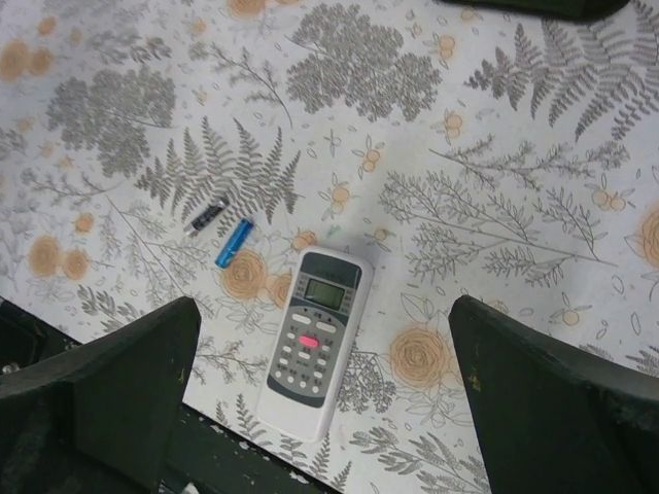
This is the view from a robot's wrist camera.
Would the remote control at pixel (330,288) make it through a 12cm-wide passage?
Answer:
Yes
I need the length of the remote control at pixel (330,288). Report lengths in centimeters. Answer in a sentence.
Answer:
From one end to the other, the remote control at pixel (330,288) is roughly 13.2cm.
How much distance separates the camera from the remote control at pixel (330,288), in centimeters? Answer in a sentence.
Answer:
From the lens, the remote control at pixel (330,288) is about 30.9cm away.
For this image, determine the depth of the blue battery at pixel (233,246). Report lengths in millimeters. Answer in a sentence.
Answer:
Looking through the camera, the blue battery at pixel (233,246) is about 347mm away.
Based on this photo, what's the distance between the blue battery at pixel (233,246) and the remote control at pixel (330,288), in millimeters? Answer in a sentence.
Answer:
The actual distance between the blue battery at pixel (233,246) and the remote control at pixel (330,288) is close to 89mm.
